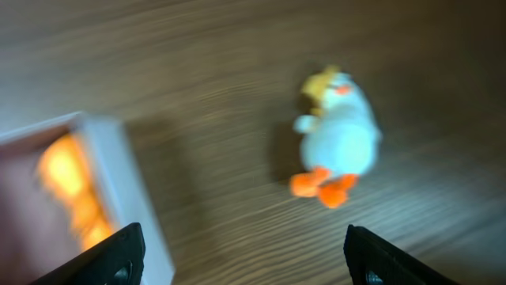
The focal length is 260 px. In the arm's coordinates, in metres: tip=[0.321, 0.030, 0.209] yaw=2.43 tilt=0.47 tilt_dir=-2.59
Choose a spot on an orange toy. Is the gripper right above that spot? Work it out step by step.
Orange toy: pixel (64, 166)
Going straight down, the gripper lands at: (223, 173)
Error right in the picture ≈ -0.149 m
Error up in the picture ≈ 0.012 m
Picture right, in the arm's axes = (cos(yaw), sin(yaw)) = (cos(2.43), sin(2.43)) = (-0.757, 0.653)
Picture up, in the arm's axes = (-sin(yaw), cos(yaw)) = (-0.653, -0.757)
Move = error right * picture right + error up * picture up = -0.149 * (-0.757, 0.653) + 0.012 * (-0.653, -0.757) = (0.105, -0.106) m
Goal = tip + move = (0.321, 0.030) + (0.105, -0.106) = (0.426, -0.076) m
Distance to move = sqrt(0.105^2 + (-0.106)^2) = 0.149 m
Lined up (within 0.02 m)? 0.149 >= 0.02, so no
